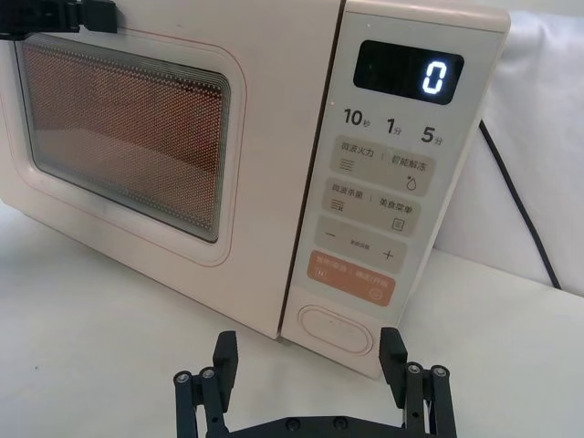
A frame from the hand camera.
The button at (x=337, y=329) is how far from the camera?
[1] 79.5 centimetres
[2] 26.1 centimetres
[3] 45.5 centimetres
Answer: [2] 26.1 centimetres
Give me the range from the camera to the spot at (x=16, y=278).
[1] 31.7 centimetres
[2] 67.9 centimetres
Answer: [1] 31.7 centimetres
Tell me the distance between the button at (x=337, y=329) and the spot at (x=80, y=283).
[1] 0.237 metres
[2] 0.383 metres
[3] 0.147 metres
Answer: [1] 0.237 metres
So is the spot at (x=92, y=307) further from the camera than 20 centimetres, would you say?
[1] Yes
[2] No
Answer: [1] Yes
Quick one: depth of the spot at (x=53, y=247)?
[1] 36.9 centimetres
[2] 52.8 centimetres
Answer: [1] 36.9 centimetres
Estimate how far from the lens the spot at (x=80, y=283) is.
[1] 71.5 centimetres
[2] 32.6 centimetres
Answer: [2] 32.6 centimetres
